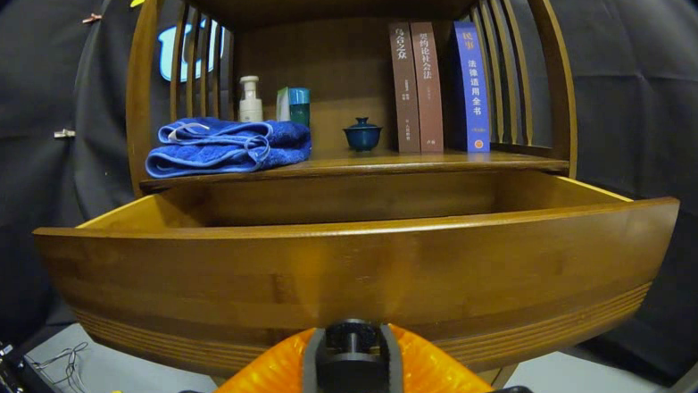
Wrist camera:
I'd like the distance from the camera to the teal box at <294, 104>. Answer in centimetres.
Somewhere near 48.9 cm.
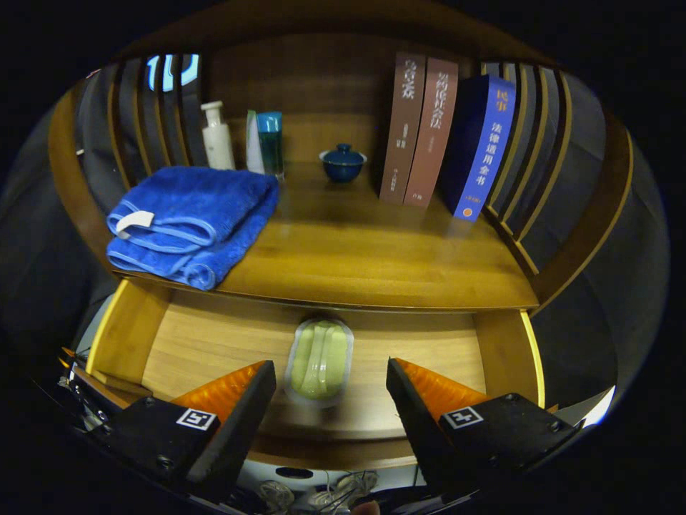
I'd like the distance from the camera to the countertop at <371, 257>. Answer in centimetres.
Somewhere near 24.1 cm.
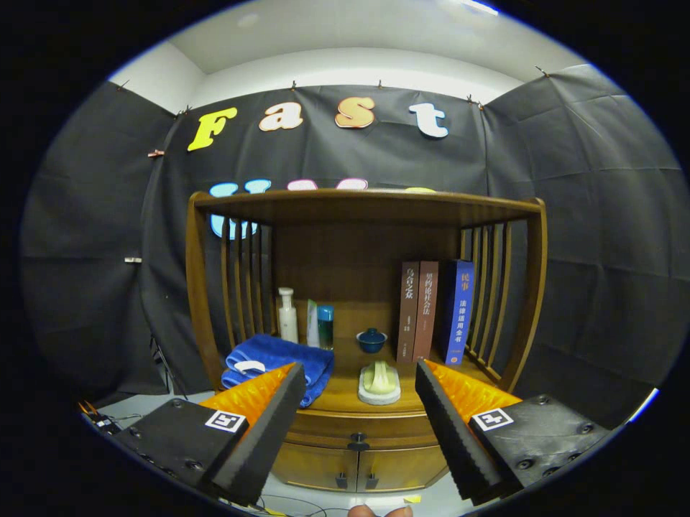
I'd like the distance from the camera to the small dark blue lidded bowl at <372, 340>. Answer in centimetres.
Somewhere near 51.7 cm.
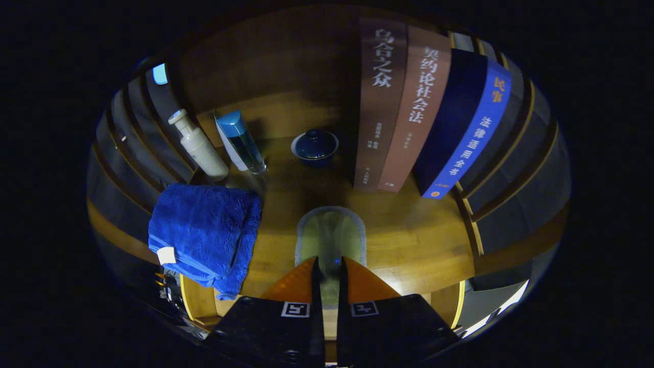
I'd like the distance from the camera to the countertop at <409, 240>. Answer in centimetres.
Somewhere near 20.3 cm.
